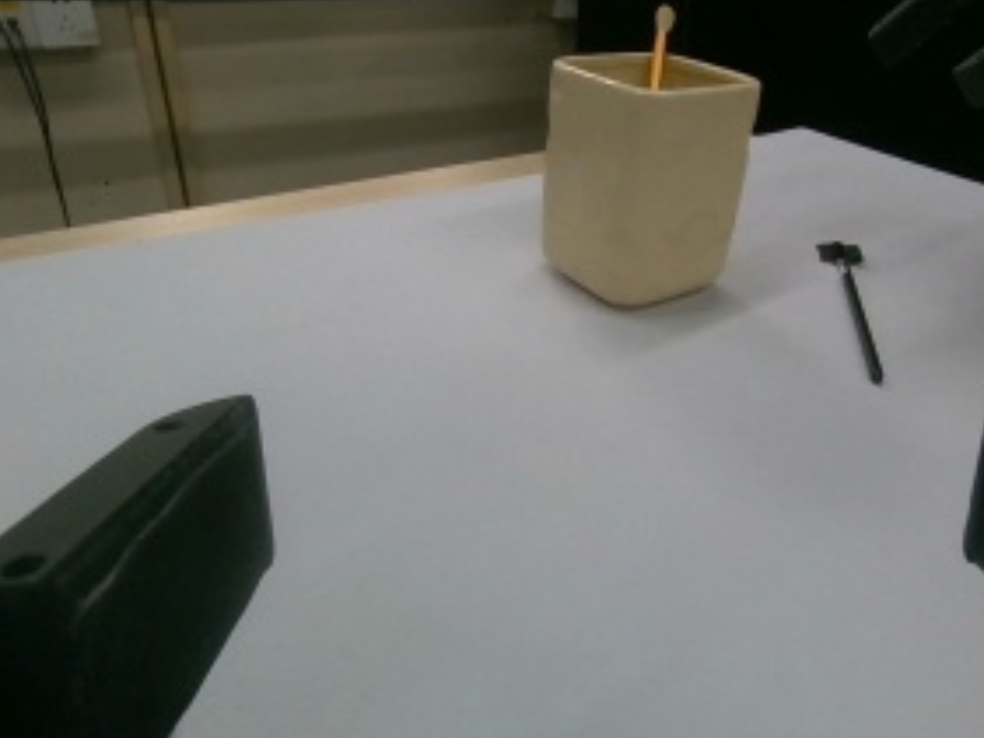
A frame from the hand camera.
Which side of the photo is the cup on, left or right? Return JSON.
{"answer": "right"}
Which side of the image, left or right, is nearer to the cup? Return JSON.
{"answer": "right"}
